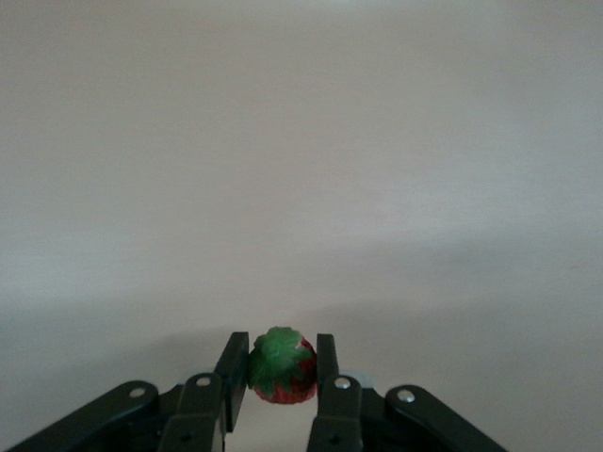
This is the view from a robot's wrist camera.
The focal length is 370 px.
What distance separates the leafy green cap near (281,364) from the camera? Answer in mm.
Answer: 144 millimeters
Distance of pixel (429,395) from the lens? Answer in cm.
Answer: 11.1 centimeters
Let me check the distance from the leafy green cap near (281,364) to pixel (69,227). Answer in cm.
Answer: 17.5 centimeters
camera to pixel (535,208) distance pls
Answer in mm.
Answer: 287 millimeters
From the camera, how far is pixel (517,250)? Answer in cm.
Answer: 28.0 centimeters
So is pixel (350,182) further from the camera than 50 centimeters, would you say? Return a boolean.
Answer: false
